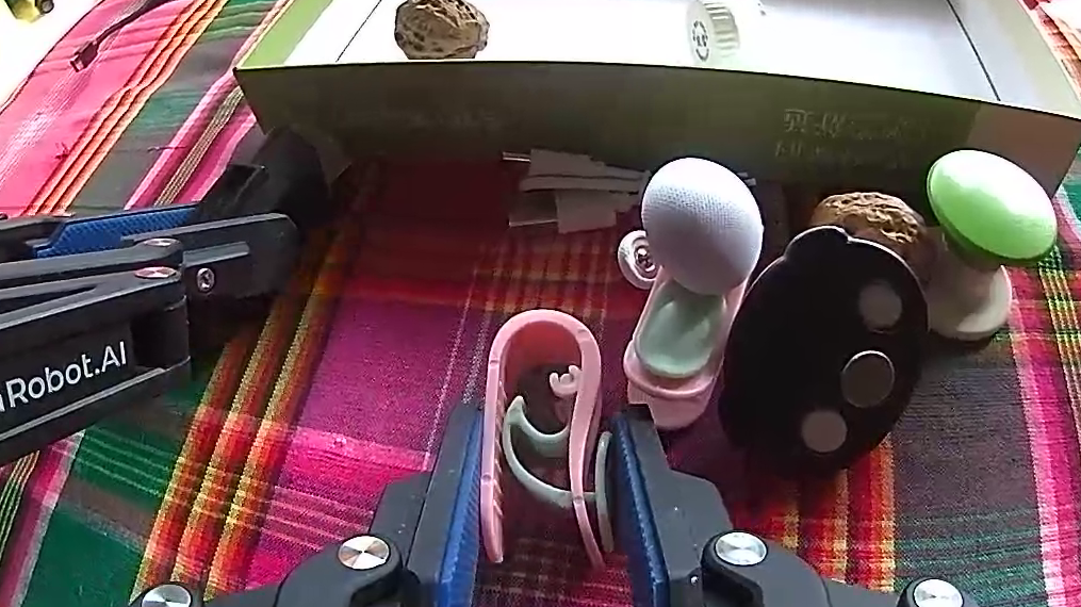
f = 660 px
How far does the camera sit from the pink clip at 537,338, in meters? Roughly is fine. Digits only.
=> 0.13
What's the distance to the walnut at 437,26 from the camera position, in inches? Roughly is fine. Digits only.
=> 8
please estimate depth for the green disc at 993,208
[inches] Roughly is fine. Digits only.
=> 5
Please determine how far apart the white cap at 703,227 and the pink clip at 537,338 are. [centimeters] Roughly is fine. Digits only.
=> 4
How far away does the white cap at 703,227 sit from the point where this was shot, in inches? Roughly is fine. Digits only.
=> 4
